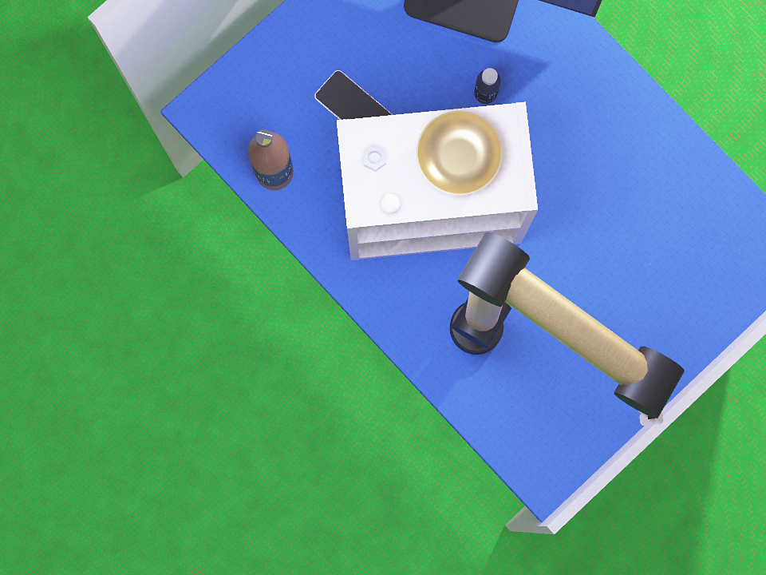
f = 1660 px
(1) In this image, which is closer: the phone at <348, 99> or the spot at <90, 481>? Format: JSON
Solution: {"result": "phone at <348, 99>"}
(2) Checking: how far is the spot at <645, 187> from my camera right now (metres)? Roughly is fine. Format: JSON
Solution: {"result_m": 3.3}
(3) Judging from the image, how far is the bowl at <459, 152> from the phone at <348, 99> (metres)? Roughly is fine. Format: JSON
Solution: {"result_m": 0.5}
